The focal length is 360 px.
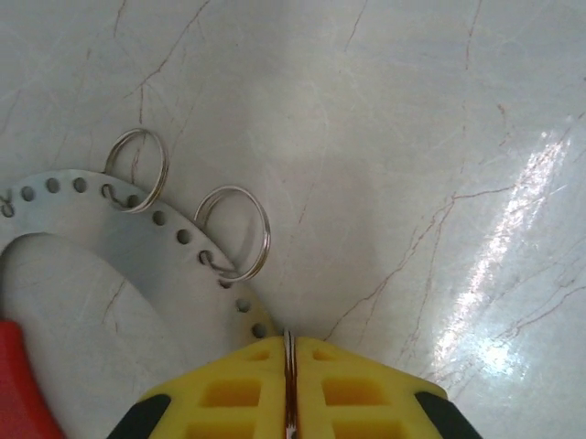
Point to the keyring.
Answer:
(163, 174)

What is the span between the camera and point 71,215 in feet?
0.337

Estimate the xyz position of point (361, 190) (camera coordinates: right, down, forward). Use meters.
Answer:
(0.019, -0.008, 0.092)

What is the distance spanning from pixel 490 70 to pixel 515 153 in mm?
21

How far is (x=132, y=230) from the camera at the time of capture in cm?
10.1

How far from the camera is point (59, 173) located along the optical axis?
0.334ft

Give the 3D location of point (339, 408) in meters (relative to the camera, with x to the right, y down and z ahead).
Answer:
(0.009, 0.032, 0.060)

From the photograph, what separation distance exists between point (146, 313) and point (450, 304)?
84 millimetres

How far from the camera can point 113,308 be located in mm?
104

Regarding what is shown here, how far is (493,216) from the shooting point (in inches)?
3.50

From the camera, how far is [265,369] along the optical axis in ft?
0.237

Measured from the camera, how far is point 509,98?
0.086 metres

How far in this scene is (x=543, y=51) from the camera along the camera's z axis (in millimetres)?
84

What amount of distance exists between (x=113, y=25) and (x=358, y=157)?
0.074 m

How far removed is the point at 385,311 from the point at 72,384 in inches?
3.79
